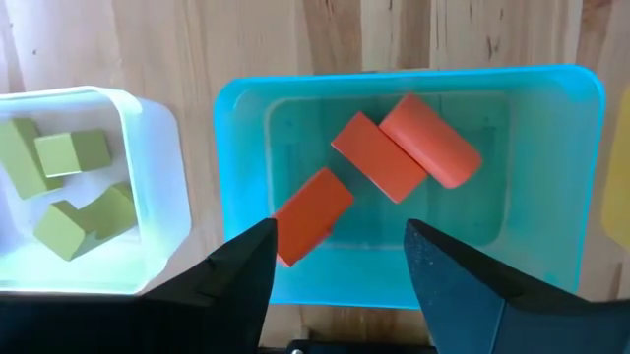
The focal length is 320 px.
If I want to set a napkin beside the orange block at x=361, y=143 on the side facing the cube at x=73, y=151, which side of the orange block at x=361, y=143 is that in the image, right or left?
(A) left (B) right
(A) left
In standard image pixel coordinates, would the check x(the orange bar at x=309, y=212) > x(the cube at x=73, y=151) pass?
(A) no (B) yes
(B) yes
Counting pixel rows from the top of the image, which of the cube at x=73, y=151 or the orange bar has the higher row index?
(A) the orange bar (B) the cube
(A) the orange bar
